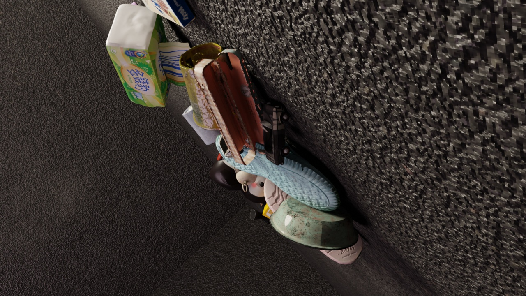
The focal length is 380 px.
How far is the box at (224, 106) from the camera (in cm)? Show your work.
Edge pixels: (206, 58), (248, 162)
Real span across the view: about 16.5 cm
Span in the image = sqrt((248 - 206)^2 + (162 - 58)^2) = 112 px
Depth = focal length * real span / span in the image = 380 * 16.5 / 112 = 56.0 cm
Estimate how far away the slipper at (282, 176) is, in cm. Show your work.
Edge pixels: (215, 139), (339, 201)
Real span across the view: about 24.9 cm
Span in the image = sqrt((339 - 215)^2 + (201 - 139)^2) = 139 px
Depth = focal length * real span / span in the image = 380 * 24.9 / 139 = 68.1 cm
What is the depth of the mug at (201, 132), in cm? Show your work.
Edge pixels: (183, 112), (215, 140)
Real span across the view: about 11.5 cm
Span in the image = sqrt((215 - 183)^2 + (140 - 112)^2) = 43 px
Depth = focal length * real span / span in the image = 380 * 11.5 / 43 = 101.6 cm
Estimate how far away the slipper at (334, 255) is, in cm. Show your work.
Edge pixels: (263, 191), (361, 251)
Real span across the view: about 23.6 cm
Span in the image = sqrt((361 - 263)^2 + (251 - 191)^2) = 115 px
Depth = focal length * real span / span in the image = 380 * 23.6 / 115 = 78.0 cm
